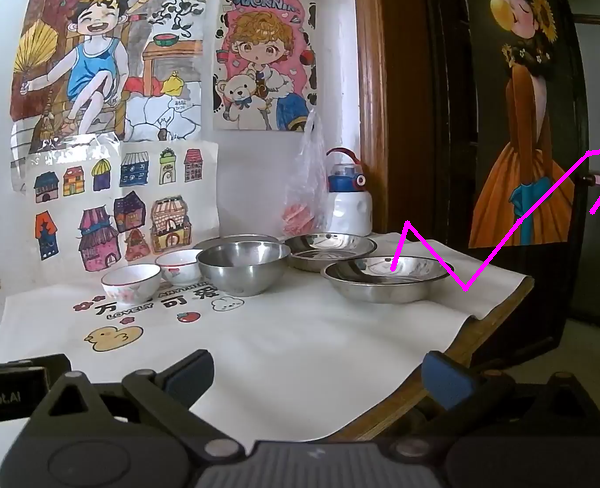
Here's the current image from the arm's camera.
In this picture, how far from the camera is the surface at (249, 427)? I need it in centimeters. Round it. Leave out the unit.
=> 19
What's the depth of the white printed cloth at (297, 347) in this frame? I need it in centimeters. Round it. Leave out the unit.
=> 30
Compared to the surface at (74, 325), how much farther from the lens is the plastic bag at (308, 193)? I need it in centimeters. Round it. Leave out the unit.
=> 32
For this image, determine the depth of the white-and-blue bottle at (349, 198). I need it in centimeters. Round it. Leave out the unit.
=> 68
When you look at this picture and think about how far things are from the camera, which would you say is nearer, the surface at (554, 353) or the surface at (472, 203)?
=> surface at (472, 203)
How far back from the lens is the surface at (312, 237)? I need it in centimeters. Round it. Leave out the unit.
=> 60
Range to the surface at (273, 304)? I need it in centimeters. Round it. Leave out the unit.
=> 39
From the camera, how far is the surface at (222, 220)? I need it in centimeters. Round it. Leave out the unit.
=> 66
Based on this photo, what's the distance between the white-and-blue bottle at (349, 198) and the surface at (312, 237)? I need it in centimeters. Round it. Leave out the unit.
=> 14
